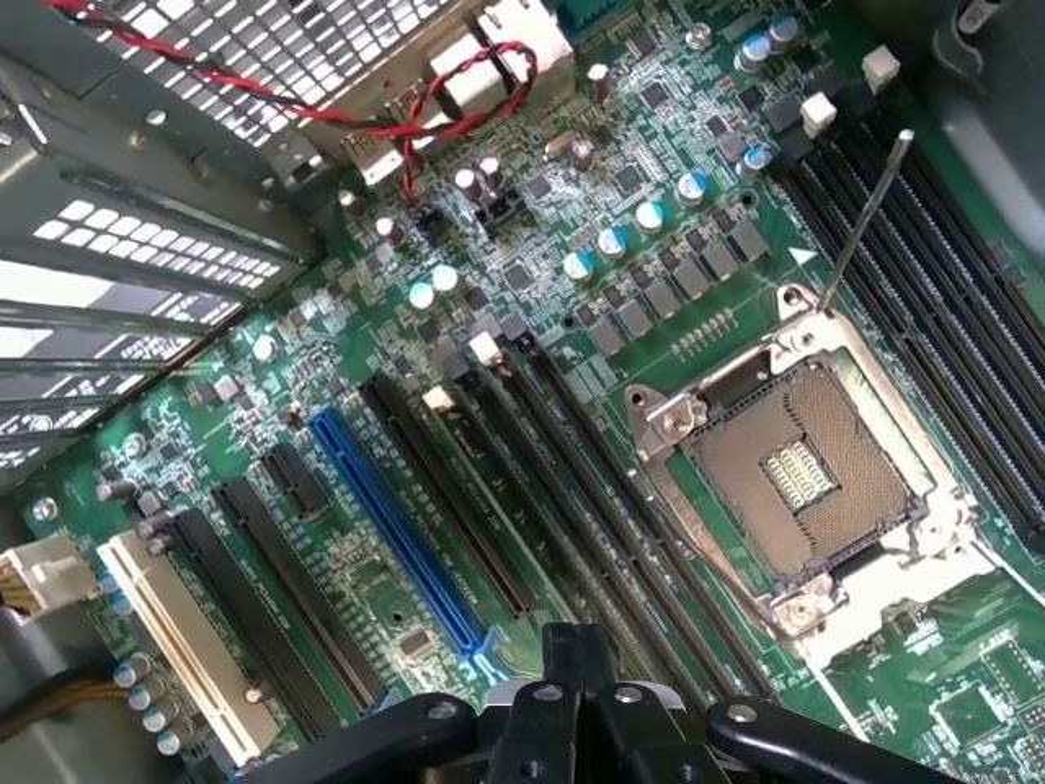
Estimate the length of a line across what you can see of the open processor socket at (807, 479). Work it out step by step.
True span: about 6.4 cm
Edge pixels: (738, 528), (910, 407)
Span in the image = sqrt((910 - 738)^2 + (528 - 407)^2) = 210 px
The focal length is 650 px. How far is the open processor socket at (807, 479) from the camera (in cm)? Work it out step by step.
Distance from the camera = focal length * true span / span in the image = 650 * 6.4 / 210 = 19.8 cm
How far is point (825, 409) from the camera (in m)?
0.197
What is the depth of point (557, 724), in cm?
8.9
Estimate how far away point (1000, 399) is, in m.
0.190
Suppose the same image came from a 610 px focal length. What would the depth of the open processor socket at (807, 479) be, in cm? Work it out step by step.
Distance from the camera = focal length * true span / span in the image = 610 * 6.4 / 210 = 18.6 cm
